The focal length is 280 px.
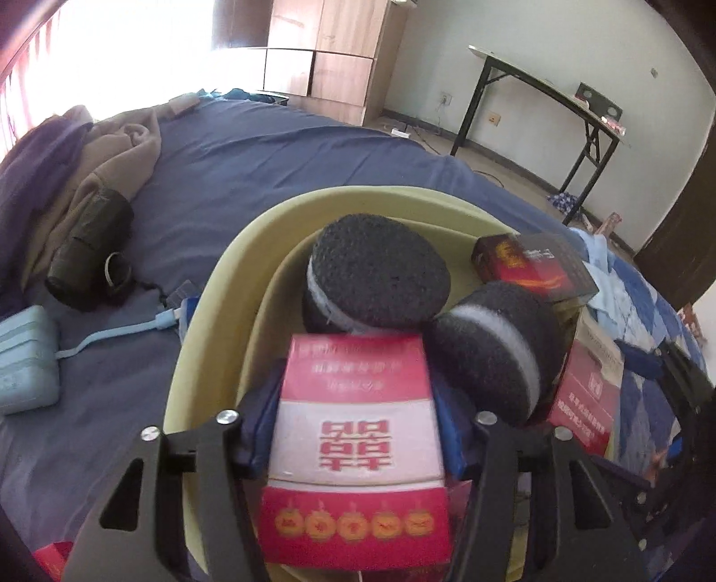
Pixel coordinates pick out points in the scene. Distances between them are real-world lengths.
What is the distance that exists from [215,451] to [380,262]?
93mm

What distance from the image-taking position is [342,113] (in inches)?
54.35

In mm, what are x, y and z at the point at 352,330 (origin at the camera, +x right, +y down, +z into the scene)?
(-1, 15, 105)

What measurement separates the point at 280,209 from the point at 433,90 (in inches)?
73.16

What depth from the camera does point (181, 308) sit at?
13.2 centimetres

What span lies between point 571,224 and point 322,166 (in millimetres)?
1766

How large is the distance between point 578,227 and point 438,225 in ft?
5.963

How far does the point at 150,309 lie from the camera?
0.133 m

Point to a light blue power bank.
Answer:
[23, 358]

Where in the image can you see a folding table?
(560,103)

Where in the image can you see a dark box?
[537, 264]

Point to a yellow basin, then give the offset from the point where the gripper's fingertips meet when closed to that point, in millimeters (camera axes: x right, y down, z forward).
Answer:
(215, 287), offset (-61, -37, -22)

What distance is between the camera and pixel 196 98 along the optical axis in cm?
26.7

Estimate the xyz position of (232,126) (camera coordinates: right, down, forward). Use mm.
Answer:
(-147, -200, 260)

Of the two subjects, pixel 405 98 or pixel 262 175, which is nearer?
pixel 262 175

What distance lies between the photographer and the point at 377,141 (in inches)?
10.81

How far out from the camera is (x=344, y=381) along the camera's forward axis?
92mm

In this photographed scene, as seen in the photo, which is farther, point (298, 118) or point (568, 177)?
point (568, 177)

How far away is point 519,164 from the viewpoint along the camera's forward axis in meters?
1.490

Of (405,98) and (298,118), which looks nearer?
(298,118)

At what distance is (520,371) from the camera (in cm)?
8.8
